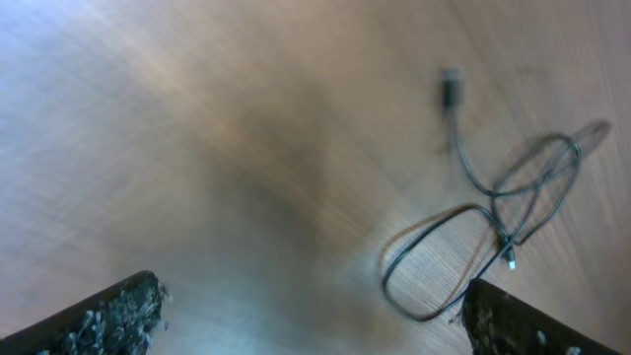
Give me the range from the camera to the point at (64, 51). Approx. 11.8 cm.
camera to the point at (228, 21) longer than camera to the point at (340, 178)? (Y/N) N.
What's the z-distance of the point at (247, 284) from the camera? Approx. 18.8 cm.
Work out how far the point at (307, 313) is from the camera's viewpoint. Approx. 21.6 cm.
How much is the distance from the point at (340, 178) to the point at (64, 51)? Approx. 13.9 cm.
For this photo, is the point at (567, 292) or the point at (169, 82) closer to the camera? The point at (169, 82).
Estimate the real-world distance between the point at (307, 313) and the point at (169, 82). Approx. 16.5 cm.
